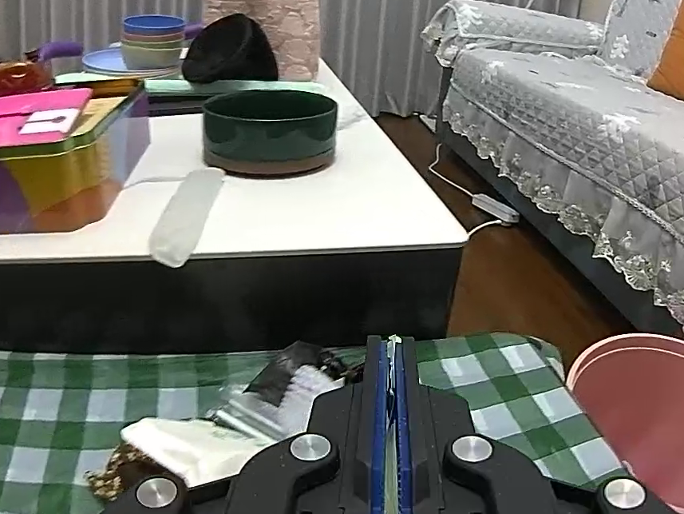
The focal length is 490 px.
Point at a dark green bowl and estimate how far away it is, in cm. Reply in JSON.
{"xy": [268, 129], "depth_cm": 44.1}
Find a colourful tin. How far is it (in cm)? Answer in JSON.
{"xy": [9, 170], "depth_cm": 29.3}
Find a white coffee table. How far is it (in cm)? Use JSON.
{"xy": [273, 227], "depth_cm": 37.6}
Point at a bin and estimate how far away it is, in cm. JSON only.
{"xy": [670, 426], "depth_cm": 50.8}
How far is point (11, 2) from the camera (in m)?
1.513
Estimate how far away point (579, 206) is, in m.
1.038
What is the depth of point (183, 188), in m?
0.405
